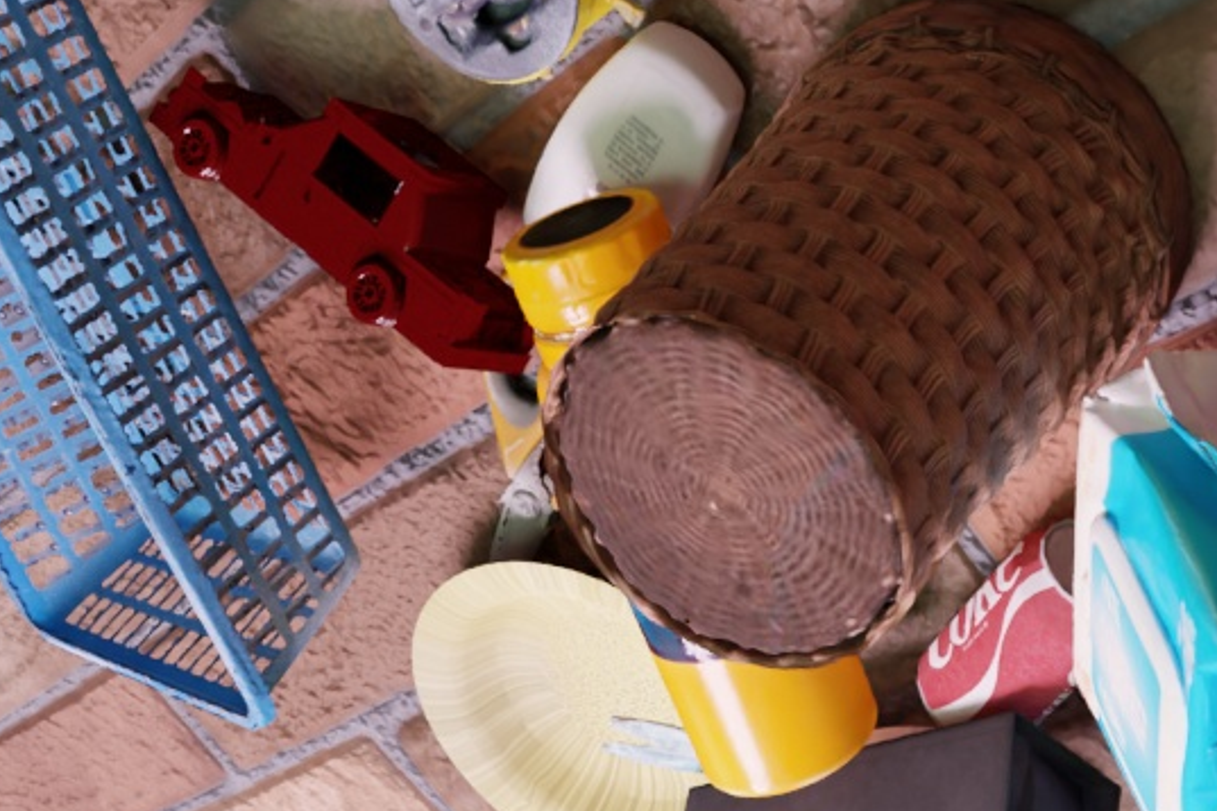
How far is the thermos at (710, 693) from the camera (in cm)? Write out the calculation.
Opposite edges: (565, 210), (810, 786)
True size parallel to the image plane ≈ 23.7 cm
Size in pixels = √((810 - 565)² + (786 - 210)²) = 626 px
Focal length ≈ 2080 px
Depth = focal length · true size / size in pixels = 2080 · 23.7 / 626 = 78.7 cm
